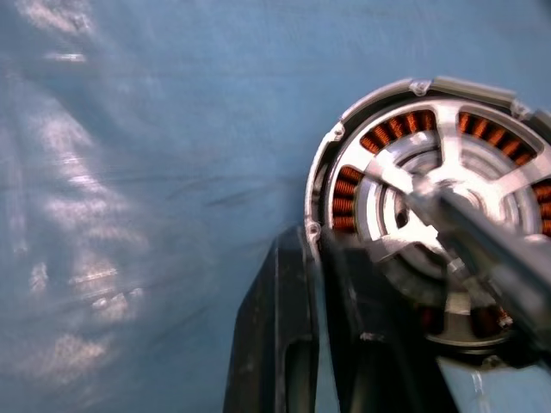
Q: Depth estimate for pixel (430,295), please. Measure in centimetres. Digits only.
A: 10.1
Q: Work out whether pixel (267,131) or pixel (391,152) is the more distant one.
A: pixel (267,131)
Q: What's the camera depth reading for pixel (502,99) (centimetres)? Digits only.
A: 11.0
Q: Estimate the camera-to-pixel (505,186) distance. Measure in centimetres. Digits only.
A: 10.6
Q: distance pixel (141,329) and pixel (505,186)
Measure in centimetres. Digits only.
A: 12.0
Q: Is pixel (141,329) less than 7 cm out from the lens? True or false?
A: False
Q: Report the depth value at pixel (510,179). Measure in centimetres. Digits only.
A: 10.7
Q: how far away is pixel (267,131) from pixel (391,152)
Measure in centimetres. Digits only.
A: 5.2
